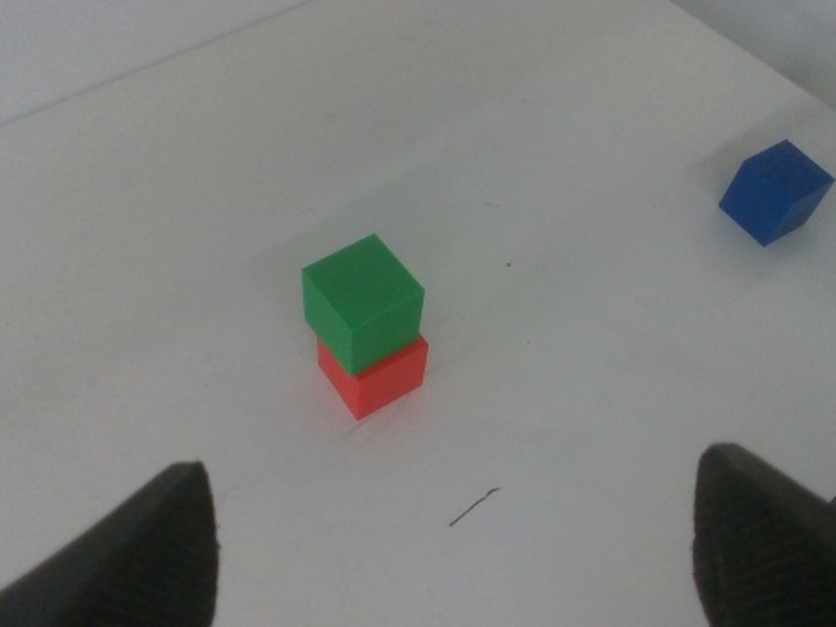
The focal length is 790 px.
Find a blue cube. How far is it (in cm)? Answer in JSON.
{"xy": [775, 188], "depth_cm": 59.7}
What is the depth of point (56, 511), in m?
0.46
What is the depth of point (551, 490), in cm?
49.4
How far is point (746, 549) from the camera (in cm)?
10.2
